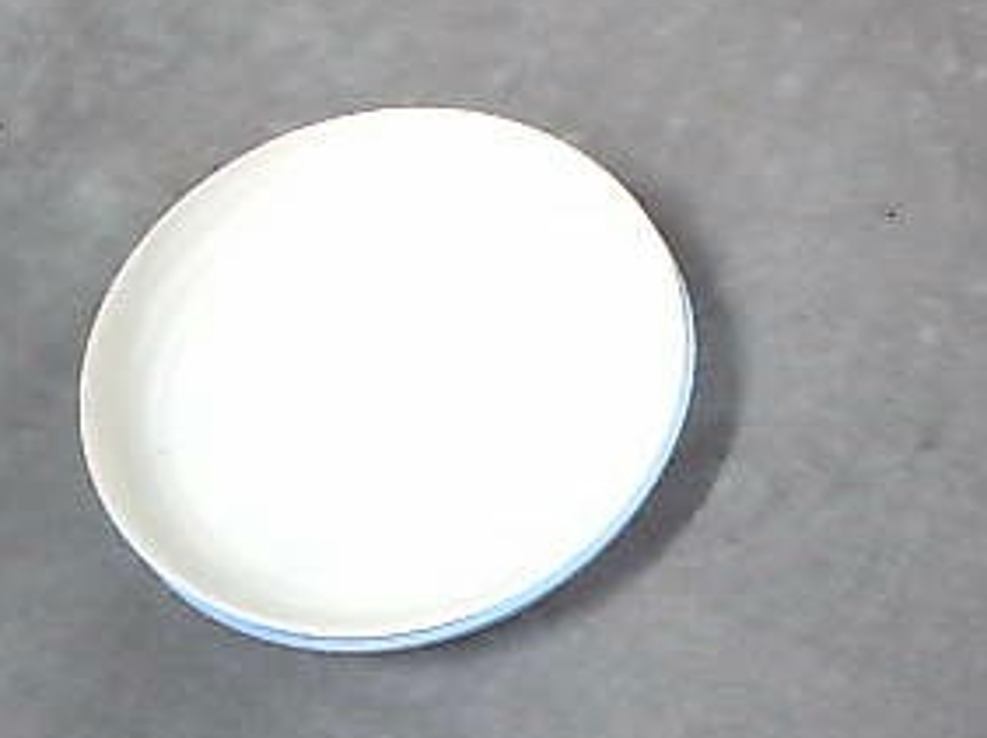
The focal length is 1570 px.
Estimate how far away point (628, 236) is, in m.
0.533
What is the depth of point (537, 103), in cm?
61.5
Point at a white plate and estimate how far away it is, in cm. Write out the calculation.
Position in the image: (390, 369)
Opposite edges: (135, 546), (639, 210)
Apparent size = √((639 − 135)² + (546 − 210)²) = 606 px
True size ≈ 19.9 cm
Depth = focal length × true size ÷ apparent size = 1570 × 19.9 ÷ 606 = 51.6 cm
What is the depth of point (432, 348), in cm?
53.9
